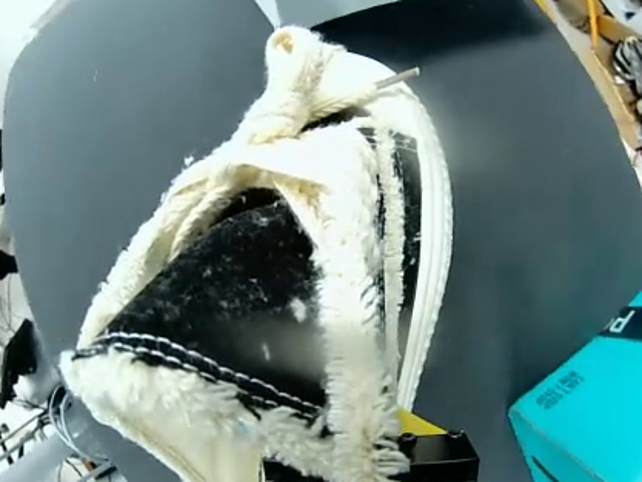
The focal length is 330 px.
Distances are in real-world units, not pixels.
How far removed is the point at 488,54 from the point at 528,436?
0.361m

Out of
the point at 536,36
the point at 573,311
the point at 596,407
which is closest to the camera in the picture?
the point at 596,407

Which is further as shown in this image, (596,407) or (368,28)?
(368,28)

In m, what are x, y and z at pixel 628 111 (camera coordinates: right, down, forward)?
(1.350, -0.688, 0.901)

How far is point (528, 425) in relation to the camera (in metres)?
0.194

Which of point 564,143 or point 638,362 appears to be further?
point 564,143

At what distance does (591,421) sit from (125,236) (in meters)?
0.406

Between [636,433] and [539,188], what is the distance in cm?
21.9

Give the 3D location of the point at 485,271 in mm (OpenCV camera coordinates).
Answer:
(131, 22, 237)

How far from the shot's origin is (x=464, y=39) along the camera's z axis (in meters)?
0.252

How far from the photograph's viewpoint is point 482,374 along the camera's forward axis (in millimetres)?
232

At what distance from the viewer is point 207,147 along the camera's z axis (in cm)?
25.3

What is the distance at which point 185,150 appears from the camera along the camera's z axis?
25.4 centimetres

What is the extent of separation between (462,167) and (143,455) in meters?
0.402

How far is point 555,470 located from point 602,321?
161 mm

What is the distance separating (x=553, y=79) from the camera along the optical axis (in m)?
0.247

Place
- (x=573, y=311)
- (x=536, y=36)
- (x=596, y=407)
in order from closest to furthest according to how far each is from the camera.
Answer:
(x=596, y=407) → (x=573, y=311) → (x=536, y=36)

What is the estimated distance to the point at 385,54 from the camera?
252 millimetres

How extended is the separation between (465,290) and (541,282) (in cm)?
7.6

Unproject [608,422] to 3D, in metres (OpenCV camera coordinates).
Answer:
(0.197, 0.121, 0.132)

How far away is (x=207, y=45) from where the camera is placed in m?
0.261

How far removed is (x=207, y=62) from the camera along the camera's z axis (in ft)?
0.851

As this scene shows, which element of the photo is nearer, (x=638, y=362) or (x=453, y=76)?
(x=638, y=362)
